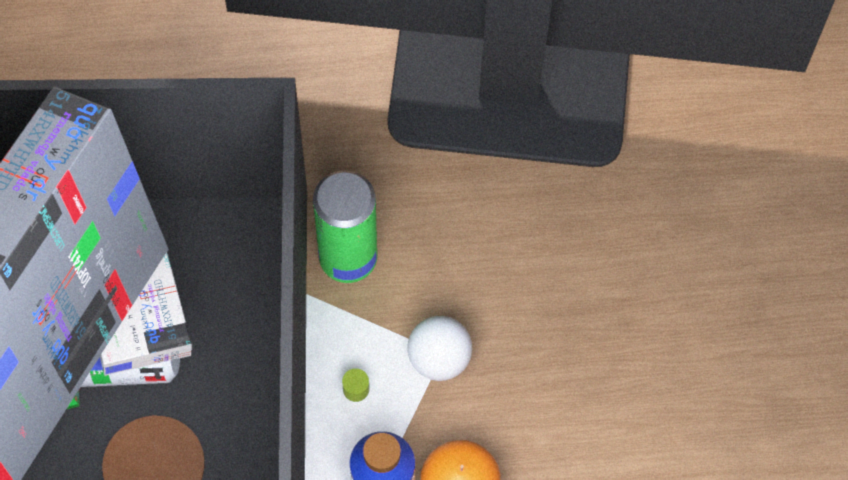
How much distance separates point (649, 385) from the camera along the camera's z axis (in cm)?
167.3

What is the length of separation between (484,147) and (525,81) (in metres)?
0.073

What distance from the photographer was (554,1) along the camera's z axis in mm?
1646

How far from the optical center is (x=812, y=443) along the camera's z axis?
5.424ft

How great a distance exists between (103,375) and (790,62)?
666 mm

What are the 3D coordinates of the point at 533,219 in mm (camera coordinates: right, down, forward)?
(100, -19, 1734)

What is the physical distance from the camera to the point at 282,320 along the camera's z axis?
1458mm

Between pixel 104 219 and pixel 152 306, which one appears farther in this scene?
pixel 152 306

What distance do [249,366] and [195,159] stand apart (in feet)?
0.619

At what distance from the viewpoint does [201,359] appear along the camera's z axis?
1.674 m

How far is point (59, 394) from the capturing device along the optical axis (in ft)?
4.893

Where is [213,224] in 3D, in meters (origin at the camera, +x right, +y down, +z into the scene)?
(-0.192, -0.014, 1.725)

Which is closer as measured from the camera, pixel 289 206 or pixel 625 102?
pixel 289 206

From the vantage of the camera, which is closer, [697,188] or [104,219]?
[104,219]

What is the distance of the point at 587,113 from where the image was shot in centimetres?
176.7

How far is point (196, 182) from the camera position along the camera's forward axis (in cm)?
170.3

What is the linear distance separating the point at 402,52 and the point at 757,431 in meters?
0.484
